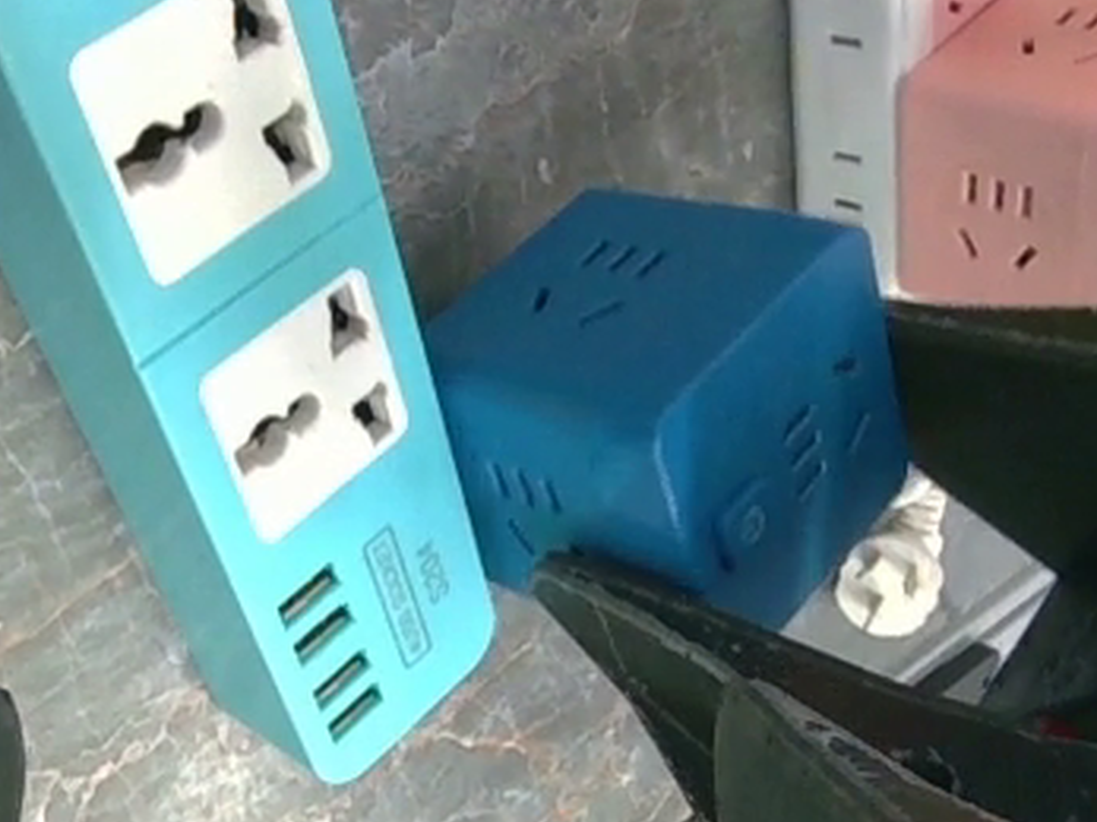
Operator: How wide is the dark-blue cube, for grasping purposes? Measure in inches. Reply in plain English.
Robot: The estimated width of the dark-blue cube is 3.3 inches.
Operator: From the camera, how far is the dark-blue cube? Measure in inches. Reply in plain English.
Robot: The distance from the camera to the dark-blue cube is 8.5 inches.
